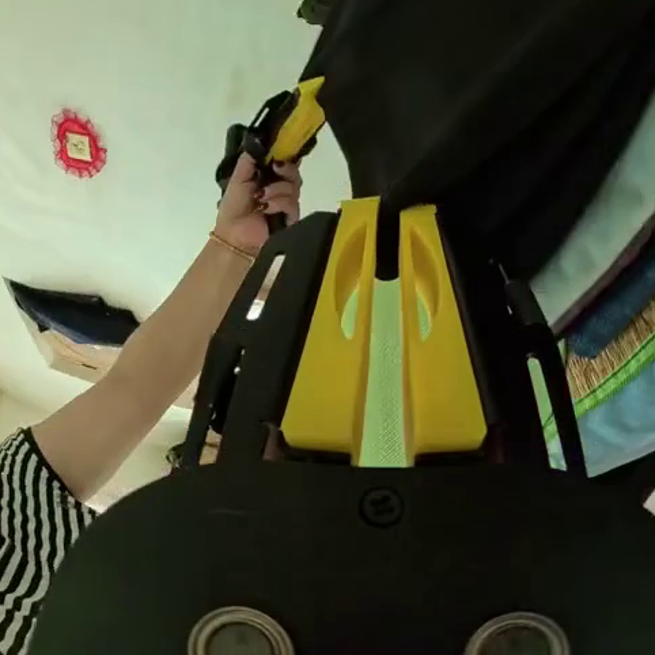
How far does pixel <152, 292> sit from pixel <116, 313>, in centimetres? 34.0 centimetres
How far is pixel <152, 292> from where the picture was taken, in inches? 73.9 inches
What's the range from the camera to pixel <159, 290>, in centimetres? 184.0 centimetres
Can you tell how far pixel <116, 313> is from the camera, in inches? 79.3 inches
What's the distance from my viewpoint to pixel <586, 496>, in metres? 0.049 metres
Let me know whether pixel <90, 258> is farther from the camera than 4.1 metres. no
